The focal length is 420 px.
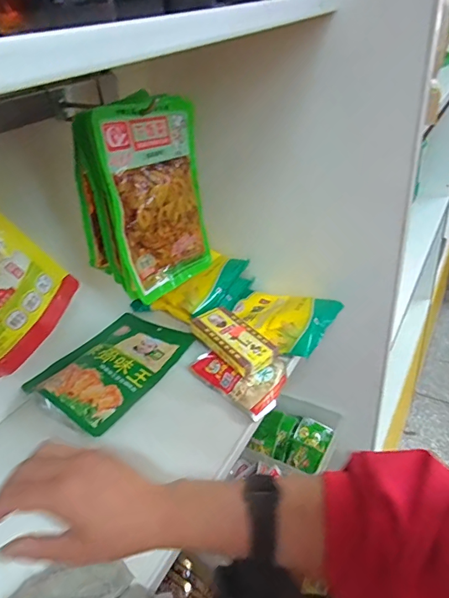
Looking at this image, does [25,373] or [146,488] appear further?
[25,373]

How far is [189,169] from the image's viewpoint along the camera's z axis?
0.496m

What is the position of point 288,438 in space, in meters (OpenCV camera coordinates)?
(0.124, 0.270, 0.816)

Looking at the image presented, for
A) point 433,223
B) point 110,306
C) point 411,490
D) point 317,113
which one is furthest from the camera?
point 433,223

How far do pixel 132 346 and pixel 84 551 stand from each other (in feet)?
1.166

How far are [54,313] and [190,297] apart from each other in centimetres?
24.2

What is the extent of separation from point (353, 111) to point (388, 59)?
0.070 m

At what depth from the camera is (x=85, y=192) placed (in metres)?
0.452

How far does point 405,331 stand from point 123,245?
1347 millimetres

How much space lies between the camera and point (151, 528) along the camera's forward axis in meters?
0.316

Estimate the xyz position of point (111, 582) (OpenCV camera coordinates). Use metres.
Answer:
(-0.100, 0.250, 0.373)

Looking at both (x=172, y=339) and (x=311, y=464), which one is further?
(x=311, y=464)

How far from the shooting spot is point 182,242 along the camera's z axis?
1.649 feet

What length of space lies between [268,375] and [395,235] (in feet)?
0.853

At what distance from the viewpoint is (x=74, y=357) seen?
0.632 m

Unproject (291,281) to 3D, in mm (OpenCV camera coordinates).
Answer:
(112, -29, 703)

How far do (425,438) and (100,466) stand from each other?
5.471 feet

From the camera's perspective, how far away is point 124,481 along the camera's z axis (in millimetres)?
328

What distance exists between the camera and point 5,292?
0.409 m

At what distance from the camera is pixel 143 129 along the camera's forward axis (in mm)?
439

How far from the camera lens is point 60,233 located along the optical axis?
59.8 centimetres

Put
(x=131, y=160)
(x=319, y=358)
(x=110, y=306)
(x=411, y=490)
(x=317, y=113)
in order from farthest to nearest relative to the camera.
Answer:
1. (x=319, y=358)
2. (x=110, y=306)
3. (x=317, y=113)
4. (x=131, y=160)
5. (x=411, y=490)
